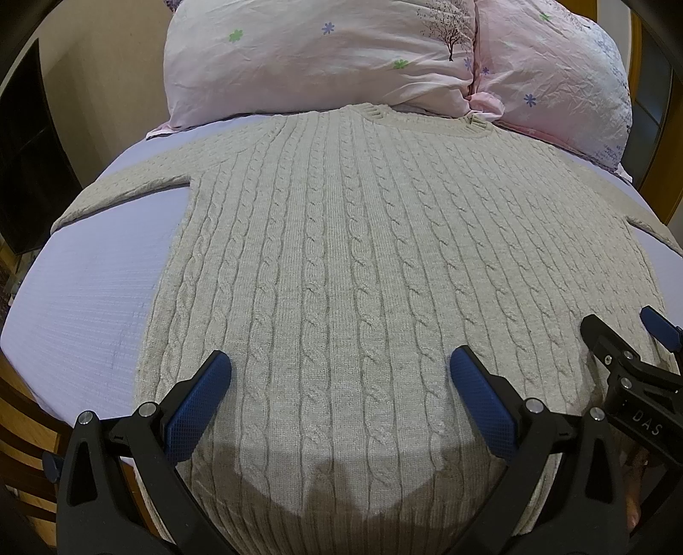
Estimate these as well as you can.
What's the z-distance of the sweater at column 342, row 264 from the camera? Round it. Roughly 14 centimetres.
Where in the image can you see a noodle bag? Not in frame.
